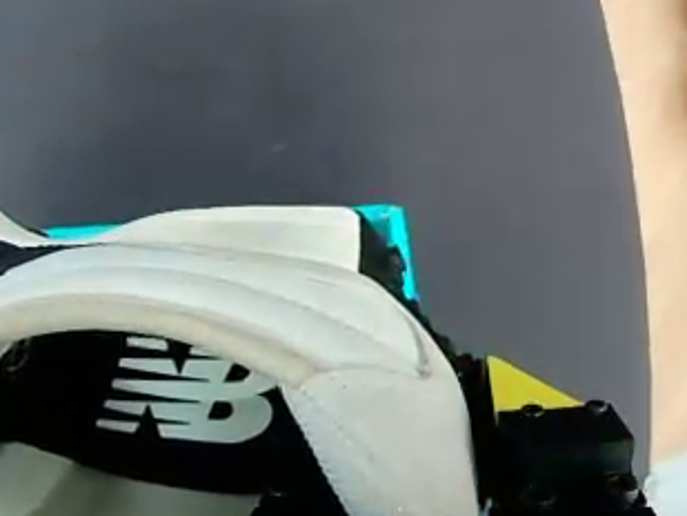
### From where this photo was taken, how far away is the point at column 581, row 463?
7.4 centimeters

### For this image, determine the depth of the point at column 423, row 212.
39.3 centimeters

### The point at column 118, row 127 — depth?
41.0 centimeters

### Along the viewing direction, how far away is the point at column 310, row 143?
39.7 centimeters

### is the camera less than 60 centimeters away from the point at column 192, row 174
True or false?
True

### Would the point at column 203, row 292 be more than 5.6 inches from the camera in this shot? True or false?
False

